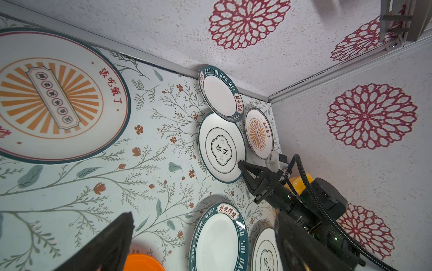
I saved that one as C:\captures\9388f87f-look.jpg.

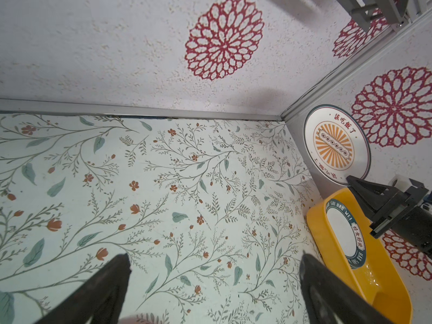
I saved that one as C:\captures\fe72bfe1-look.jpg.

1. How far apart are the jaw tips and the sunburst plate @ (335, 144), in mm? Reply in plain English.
roughly 440 millimetres
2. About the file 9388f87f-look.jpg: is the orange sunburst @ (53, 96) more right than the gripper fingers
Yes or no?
no
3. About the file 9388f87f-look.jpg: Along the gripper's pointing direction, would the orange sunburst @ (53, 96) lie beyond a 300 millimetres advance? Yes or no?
no
